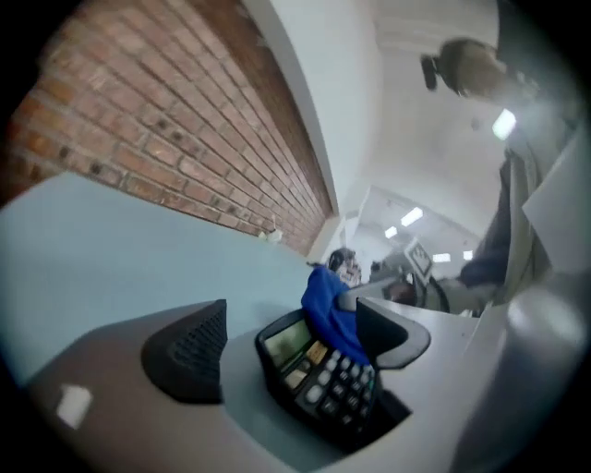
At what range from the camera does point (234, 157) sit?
47.5 centimetres

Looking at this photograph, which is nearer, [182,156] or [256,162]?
[182,156]

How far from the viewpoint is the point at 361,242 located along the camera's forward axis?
4.680m

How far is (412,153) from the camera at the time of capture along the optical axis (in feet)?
5.225

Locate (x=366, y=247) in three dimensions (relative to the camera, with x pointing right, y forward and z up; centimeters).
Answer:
(247.2, 457.4, -43.2)

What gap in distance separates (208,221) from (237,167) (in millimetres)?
248

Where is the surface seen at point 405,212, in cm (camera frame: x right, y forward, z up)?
(289.3, 308.6, 57.4)

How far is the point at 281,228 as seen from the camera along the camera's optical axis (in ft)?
3.341

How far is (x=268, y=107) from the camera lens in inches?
18.23

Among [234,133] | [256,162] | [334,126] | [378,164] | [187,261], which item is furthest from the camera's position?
[378,164]

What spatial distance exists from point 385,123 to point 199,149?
7.934 ft

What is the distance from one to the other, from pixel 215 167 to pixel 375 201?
154.45 inches

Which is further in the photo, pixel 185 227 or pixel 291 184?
pixel 291 184

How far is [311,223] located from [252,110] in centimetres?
119.2

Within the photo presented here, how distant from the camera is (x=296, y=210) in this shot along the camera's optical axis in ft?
3.588

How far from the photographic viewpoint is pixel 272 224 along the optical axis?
91.1 cm

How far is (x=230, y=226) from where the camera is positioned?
619 mm
